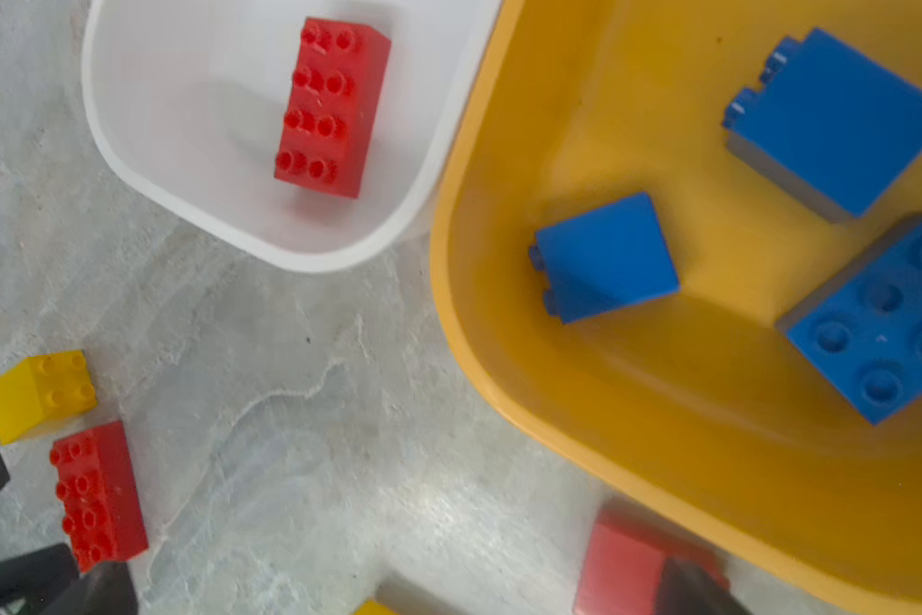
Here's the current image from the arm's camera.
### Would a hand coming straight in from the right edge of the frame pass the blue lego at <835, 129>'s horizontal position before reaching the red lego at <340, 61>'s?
yes

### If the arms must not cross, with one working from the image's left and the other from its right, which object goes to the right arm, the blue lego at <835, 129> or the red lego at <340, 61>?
the blue lego

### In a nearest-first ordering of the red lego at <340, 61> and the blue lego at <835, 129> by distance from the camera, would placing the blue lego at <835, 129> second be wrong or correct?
wrong

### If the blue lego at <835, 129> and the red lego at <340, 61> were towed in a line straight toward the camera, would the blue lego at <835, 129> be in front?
yes

